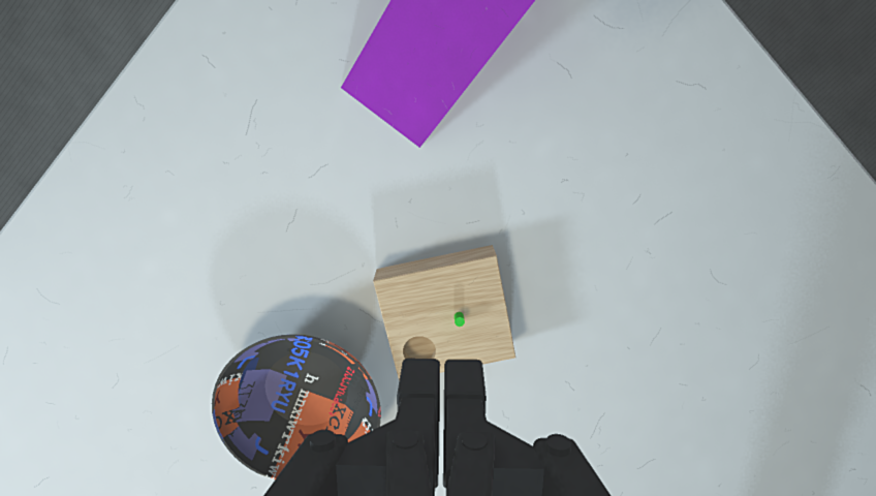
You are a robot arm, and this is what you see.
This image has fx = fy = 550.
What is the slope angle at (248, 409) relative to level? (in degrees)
Roughly 44°.
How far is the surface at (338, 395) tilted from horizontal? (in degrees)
Roughly 0°.
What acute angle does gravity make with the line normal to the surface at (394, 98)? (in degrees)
Roughly 30°.
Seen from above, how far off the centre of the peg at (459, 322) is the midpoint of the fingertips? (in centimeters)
Roughly 6 centimetres.
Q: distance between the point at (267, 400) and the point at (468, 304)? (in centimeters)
Roughly 15 centimetres.
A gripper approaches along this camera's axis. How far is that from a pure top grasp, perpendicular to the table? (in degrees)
Roughly 16°.
